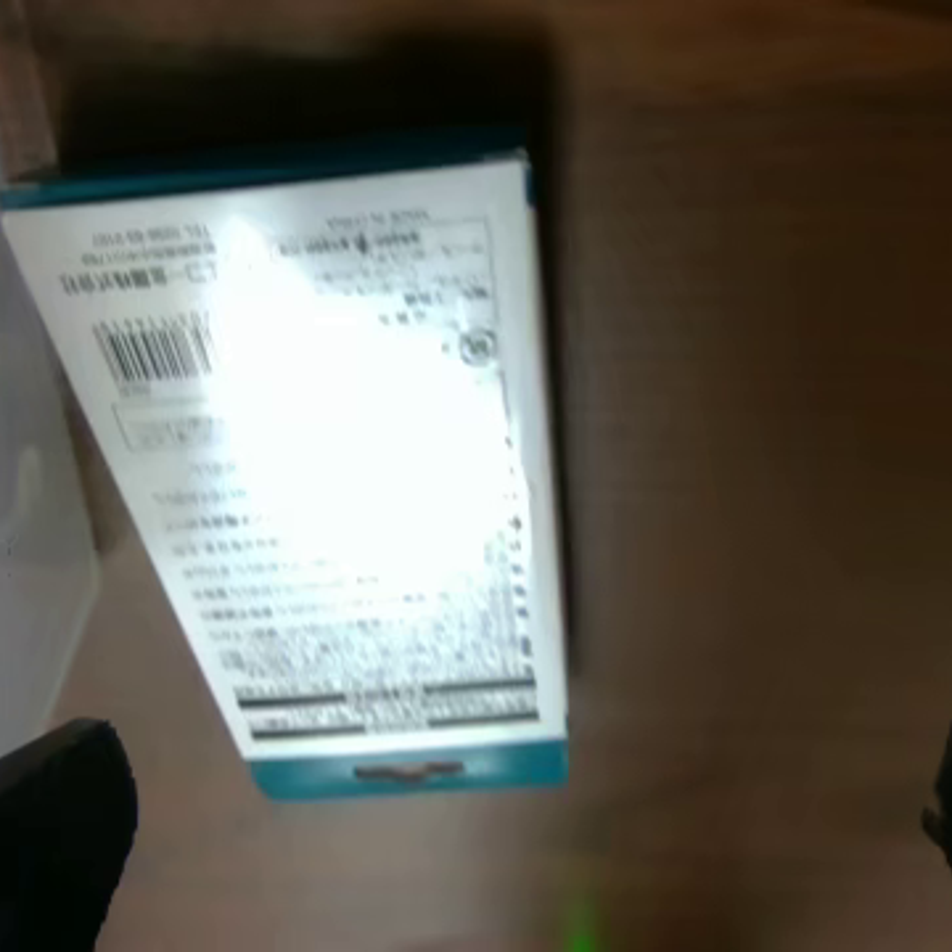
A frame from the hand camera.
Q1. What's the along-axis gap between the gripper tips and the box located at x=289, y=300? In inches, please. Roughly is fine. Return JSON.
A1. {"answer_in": 2}

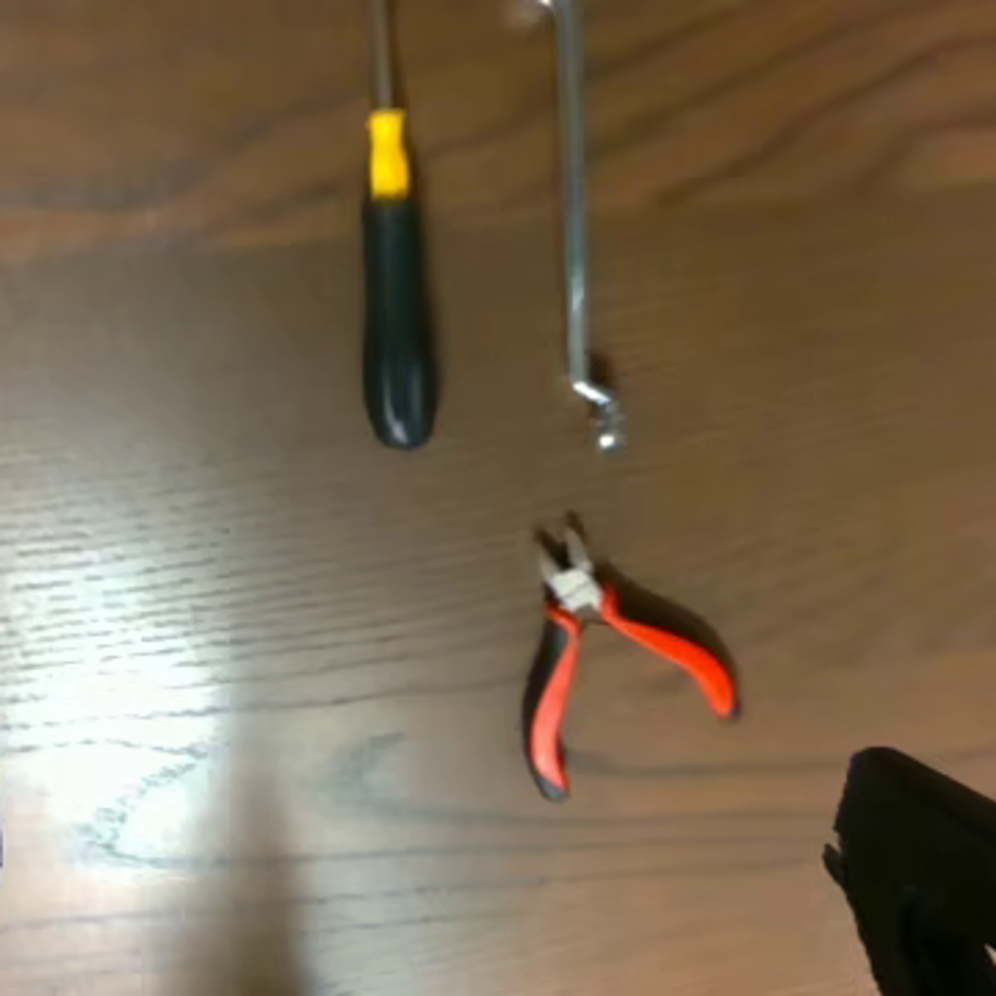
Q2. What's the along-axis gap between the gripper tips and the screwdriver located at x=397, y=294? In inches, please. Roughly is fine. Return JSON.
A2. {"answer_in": 8}

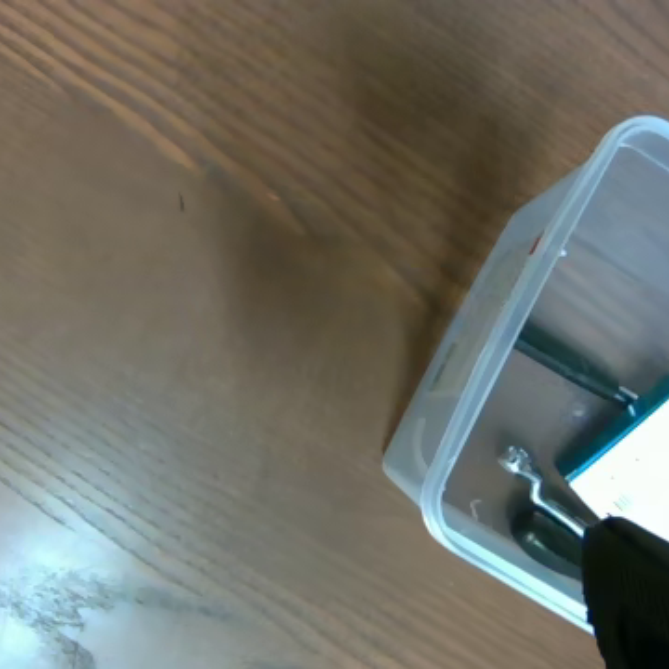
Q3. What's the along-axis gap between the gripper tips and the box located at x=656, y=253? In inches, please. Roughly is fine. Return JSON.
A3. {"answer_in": 10}

